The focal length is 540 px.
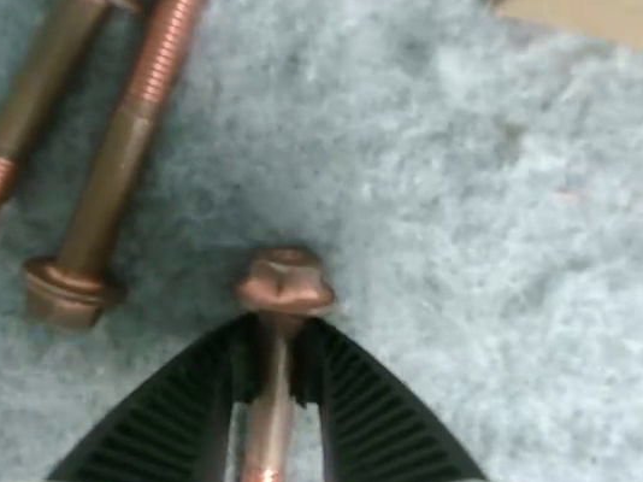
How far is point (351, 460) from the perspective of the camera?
0.277 ft

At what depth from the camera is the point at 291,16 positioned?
10.6 cm

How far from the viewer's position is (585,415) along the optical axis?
11.8 cm

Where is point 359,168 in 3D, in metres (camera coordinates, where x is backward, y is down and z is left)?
(-0.110, -0.015, -0.008)

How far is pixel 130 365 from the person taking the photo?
0.395 ft

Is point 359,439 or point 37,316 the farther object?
point 37,316

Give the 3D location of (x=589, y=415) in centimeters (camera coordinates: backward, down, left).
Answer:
(-11.8, 3.7, -5.7)

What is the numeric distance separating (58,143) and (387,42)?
0.231ft

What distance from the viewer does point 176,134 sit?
111 mm

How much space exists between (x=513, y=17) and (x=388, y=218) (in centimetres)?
4.5

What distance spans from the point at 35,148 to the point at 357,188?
0.067m

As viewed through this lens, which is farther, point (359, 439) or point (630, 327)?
point (630, 327)

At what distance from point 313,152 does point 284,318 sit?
3.4 cm

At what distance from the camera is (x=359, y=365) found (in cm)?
10.3

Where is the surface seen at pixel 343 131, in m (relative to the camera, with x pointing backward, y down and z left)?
(-0.109, -0.022, -0.004)

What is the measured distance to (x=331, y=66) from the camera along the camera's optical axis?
10.7 centimetres

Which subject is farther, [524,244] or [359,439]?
[524,244]

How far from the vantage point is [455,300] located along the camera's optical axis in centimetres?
11.4

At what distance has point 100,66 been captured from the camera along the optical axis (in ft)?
0.356

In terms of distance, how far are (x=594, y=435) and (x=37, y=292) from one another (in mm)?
119
